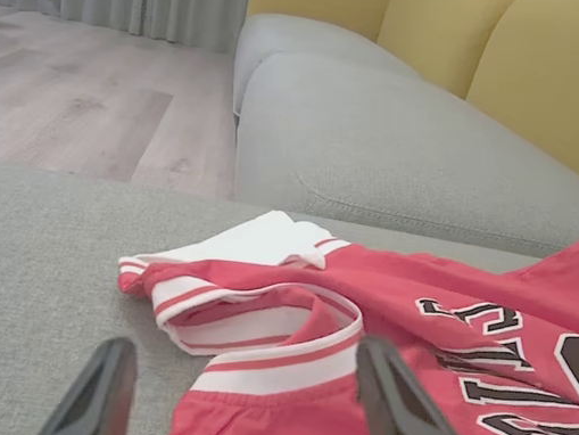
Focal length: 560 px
Pixel (x=352, y=7) appears at a camera distance of 2.82 meters.
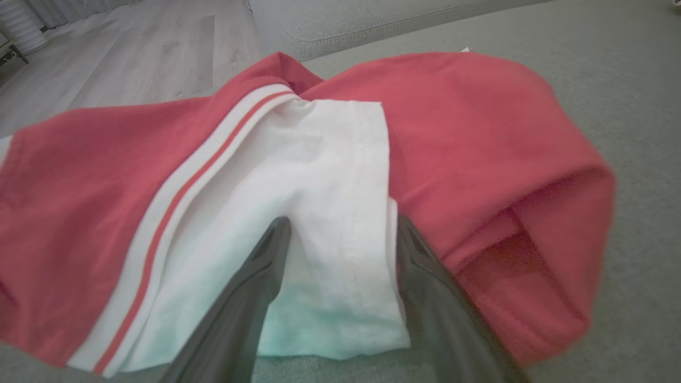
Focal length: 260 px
Pixel (x=135, y=66) appears at a camera distance of 1.35 meters.
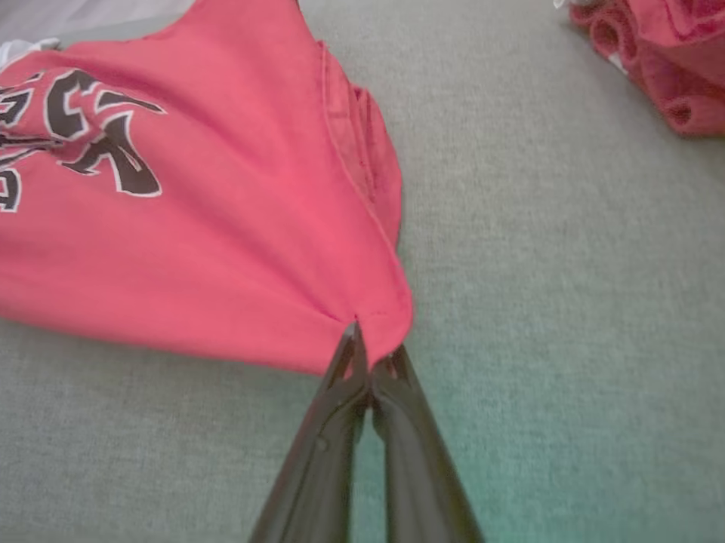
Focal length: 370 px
Pixel (x=79, y=380) appears at a camera distance of 0.16 meters.
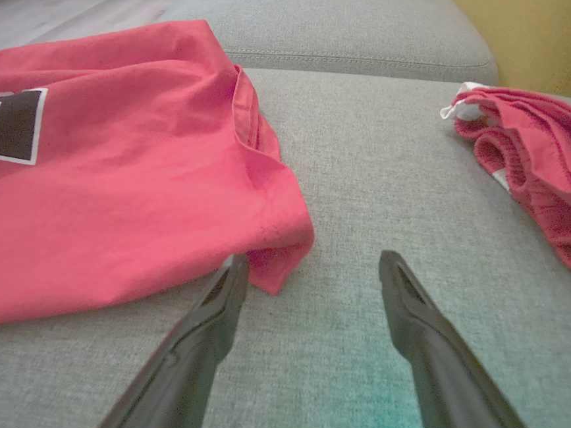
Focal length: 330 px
Pixel (x=347, y=87) appears at a camera distance of 0.28 meters.
